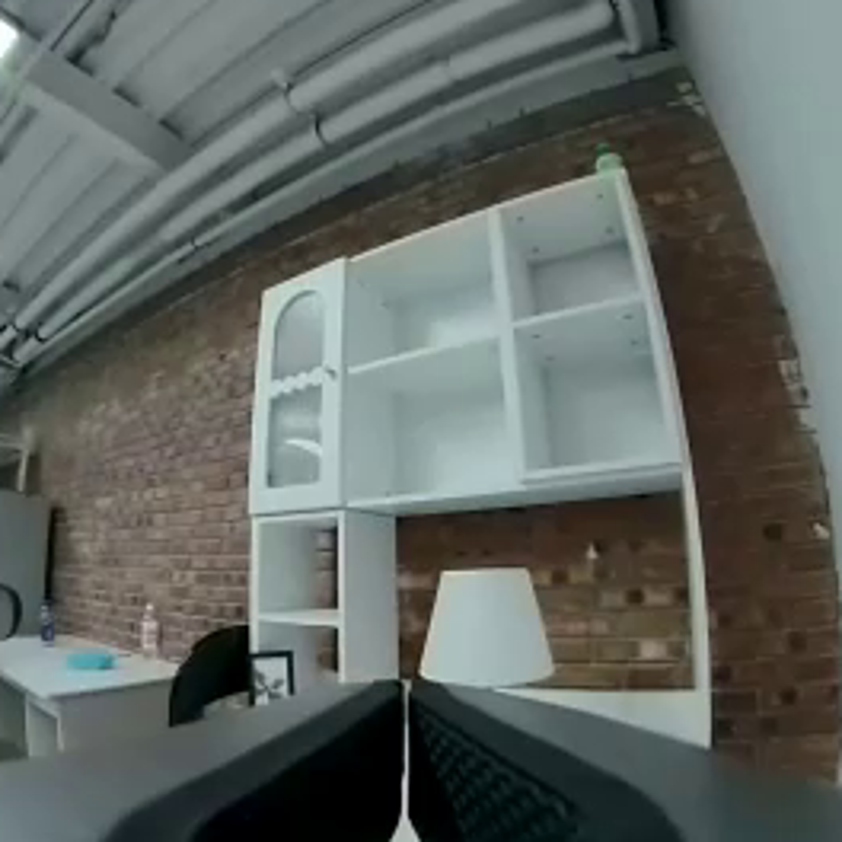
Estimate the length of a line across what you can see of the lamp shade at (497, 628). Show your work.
True span ≈ 17.8 cm
Edges: (428, 628), (543, 628)
Span in pixels = 543 - 428 = 115 px
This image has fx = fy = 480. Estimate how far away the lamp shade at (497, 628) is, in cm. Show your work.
Distance from the camera = focal length * true span / span in pixels = 480 * 17.8 / 115 = 74.3 cm
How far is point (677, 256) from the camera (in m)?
1.07
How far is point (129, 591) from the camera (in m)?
1.92
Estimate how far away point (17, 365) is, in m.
2.84
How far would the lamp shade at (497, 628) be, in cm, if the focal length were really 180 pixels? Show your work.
Distance from the camera = focal length * true span / span in pixels = 180 * 17.8 / 115 = 27.9 cm
